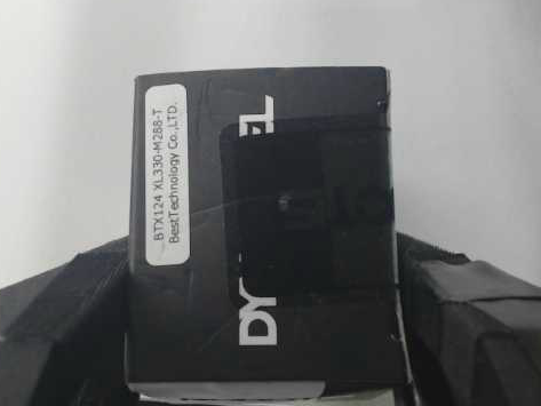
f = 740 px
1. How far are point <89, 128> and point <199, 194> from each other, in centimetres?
Estimated: 6.2 cm.
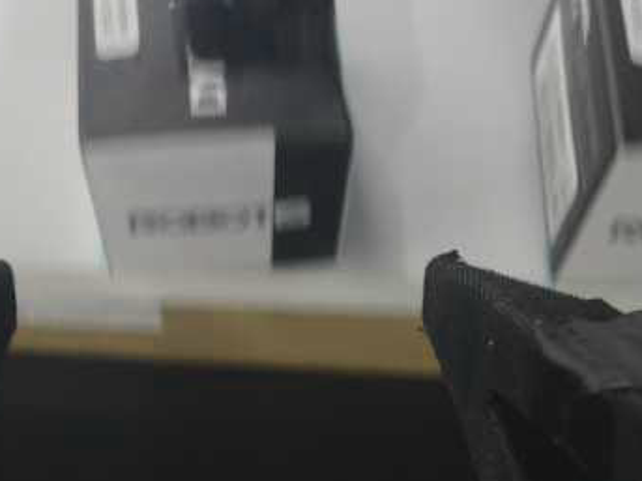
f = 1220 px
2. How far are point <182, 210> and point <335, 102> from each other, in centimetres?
Estimated: 3.7 cm.
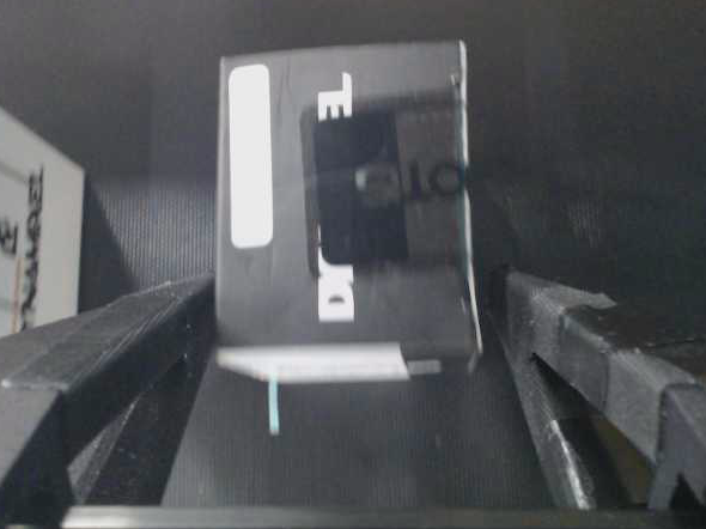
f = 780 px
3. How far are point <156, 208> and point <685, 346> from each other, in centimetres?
Estimated: 14.5 cm.
